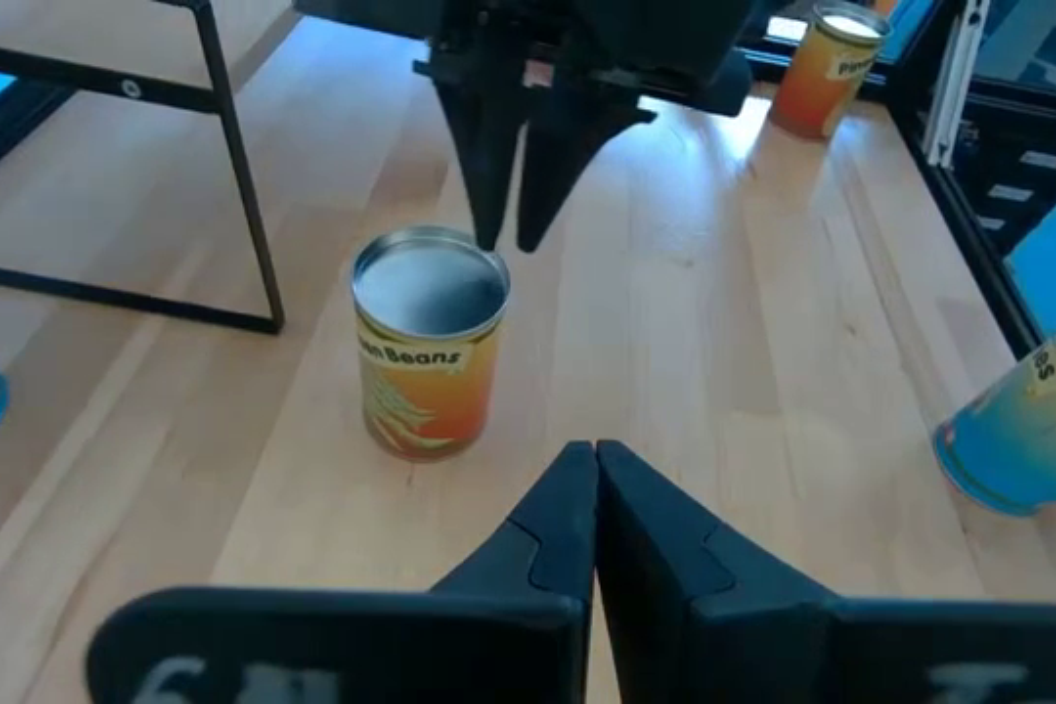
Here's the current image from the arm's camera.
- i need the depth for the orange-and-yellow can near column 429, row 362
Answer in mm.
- roughly 268 millimetres
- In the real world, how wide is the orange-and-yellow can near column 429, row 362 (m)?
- roughly 0.060 metres
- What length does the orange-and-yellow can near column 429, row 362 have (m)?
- roughly 0.112 metres
